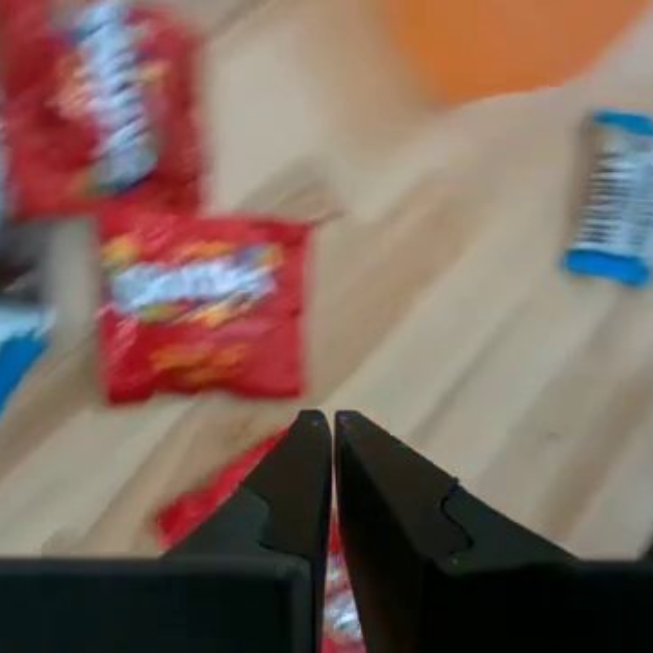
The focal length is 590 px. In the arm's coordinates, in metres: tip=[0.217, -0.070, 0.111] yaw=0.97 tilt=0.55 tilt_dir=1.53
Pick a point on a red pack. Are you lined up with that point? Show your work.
Red pack: at (204, 278)
Where the gripper would land: (161, 366)
Error right in the image ≈ 0.016 m
Error up in the image ≈ 0.032 m
Image right, in the arm's axes = (cos(yaw), sin(yaw)) = (cos(0.97), sin(0.97)) = (0.565, 0.825)
Image up, in the arm's axes = (-sin(yaw), cos(yaw)) = (-0.825, 0.565)
Move = error right · image right + error up · image up = 0.016 · (0.565, 0.825) + 0.032 · (-0.825, 0.565) = (-0.017, 0.031) m
Goal = tip + move = (0.217, -0.070) + (-0.017, 0.031) = (0.200, -0.039) m
Length of the move = √((-0.017)² + 0.031²) = 0.035 m
Lined up (within 0.02 m)? 0.035 ≥ 0.02, so no
